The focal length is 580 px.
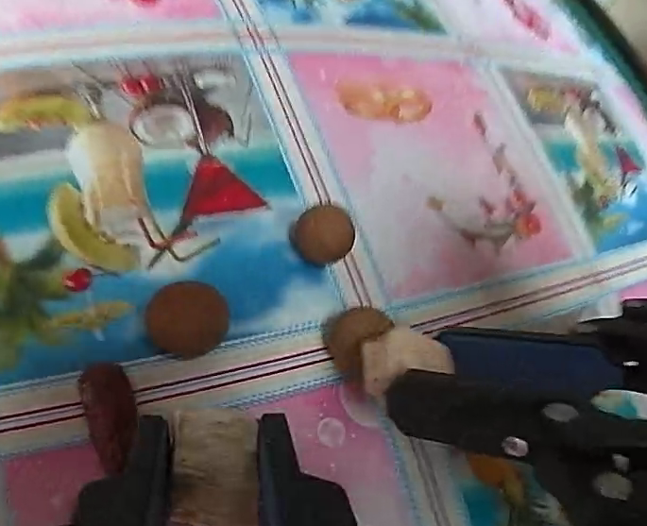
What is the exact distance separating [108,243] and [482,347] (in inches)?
4.87

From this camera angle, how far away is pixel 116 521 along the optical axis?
0.081m

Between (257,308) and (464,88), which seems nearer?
(257,308)

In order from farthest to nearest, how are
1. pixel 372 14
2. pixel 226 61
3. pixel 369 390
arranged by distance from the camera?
pixel 372 14, pixel 226 61, pixel 369 390

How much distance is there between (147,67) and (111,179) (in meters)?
0.060

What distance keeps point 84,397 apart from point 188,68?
147 mm

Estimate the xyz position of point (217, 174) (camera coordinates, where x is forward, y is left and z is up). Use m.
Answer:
(0.214, 0.039, 0.033)

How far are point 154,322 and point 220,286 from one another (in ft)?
0.117

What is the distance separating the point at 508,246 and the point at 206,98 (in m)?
0.150

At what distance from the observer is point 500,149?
0.960 ft

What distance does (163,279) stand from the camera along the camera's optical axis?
0.186 metres

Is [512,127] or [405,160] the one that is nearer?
[405,160]

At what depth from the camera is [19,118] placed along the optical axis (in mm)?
190

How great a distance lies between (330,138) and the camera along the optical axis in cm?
24.5

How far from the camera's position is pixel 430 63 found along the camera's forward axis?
30.3 centimetres

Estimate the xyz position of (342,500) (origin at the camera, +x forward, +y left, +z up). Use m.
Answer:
(0.092, -0.004, -0.040)

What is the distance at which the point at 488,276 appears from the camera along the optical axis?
24.8 cm

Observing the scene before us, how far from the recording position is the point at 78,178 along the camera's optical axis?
7.47 inches

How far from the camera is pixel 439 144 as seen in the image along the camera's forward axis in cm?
27.3

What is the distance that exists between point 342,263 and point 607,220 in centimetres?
18.8

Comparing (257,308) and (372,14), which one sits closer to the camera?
(257,308)

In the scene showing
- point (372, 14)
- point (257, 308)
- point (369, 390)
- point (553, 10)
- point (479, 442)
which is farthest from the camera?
point (553, 10)

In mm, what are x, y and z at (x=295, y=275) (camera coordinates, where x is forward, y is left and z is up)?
(207, 10, -4)
